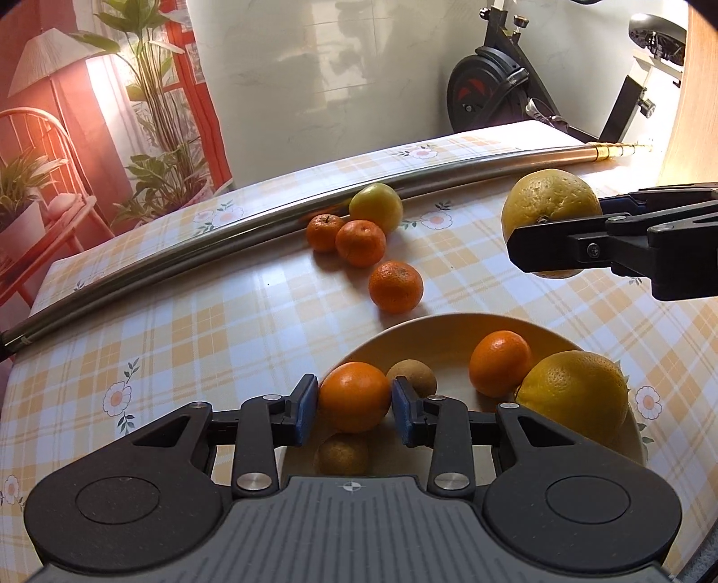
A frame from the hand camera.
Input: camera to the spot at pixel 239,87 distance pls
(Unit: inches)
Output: 40.1
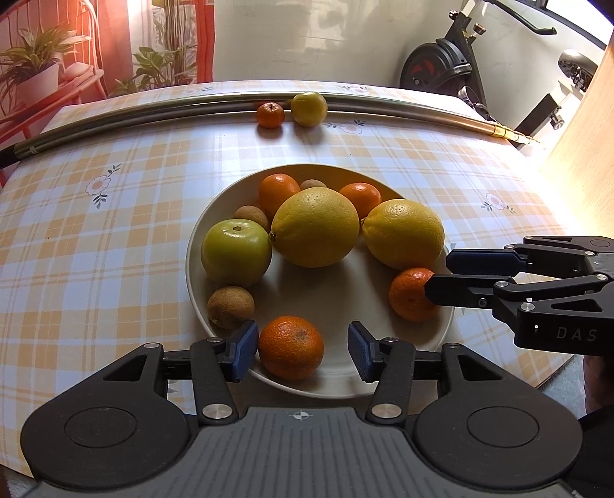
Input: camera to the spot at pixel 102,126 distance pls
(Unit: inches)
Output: 10.8
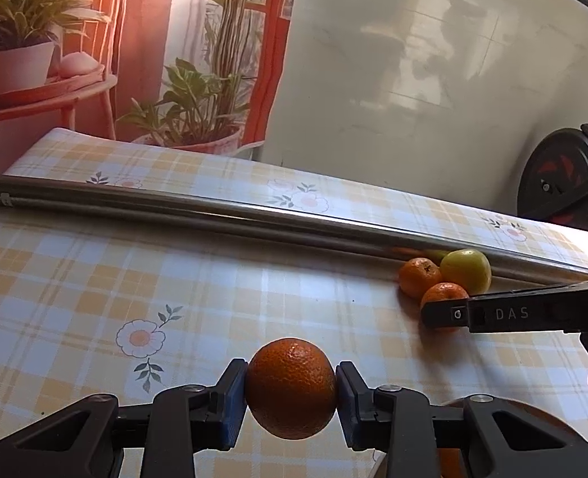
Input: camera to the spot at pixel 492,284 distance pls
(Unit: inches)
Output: 14.6
